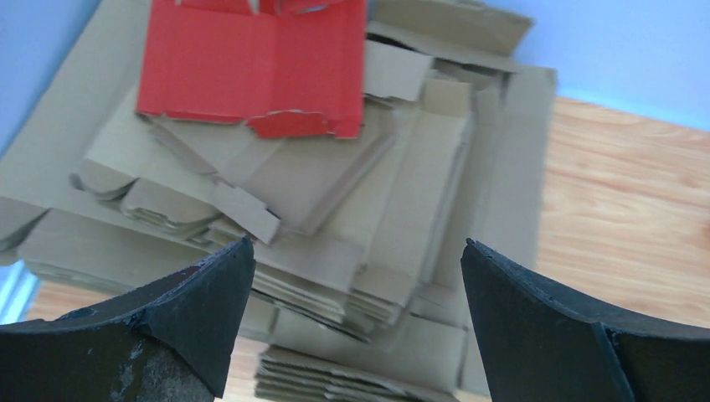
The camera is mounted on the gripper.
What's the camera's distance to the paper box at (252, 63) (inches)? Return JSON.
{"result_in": 15}
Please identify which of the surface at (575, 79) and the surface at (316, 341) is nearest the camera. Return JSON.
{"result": "surface at (316, 341)"}
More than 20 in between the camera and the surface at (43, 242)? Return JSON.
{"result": false}
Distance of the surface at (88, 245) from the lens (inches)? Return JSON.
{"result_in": 13}
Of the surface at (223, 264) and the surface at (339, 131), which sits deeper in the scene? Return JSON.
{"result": "surface at (339, 131)"}
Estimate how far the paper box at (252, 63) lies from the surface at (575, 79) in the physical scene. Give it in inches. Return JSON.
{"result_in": 16}
